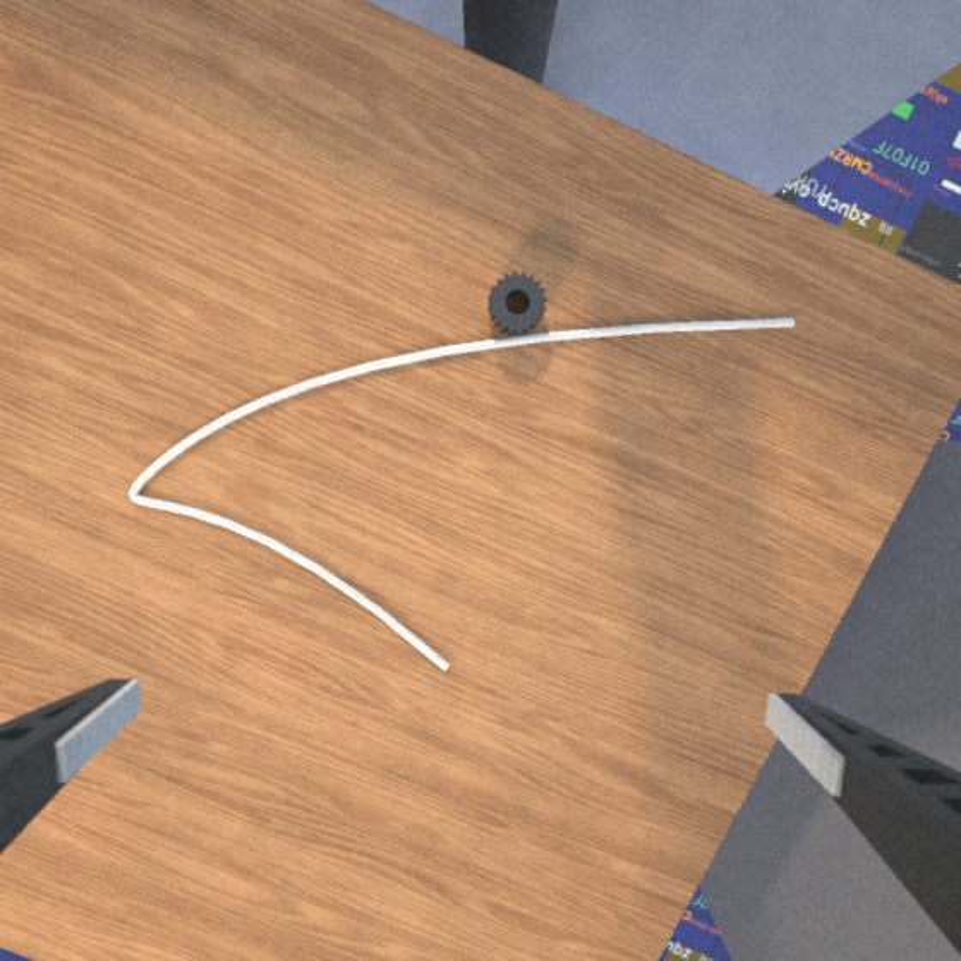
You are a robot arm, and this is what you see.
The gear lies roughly 28 cm from the fingertips.
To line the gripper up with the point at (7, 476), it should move 27 cm to the left and 1 cm up.
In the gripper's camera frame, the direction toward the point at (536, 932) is down.
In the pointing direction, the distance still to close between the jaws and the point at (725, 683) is 27 cm.
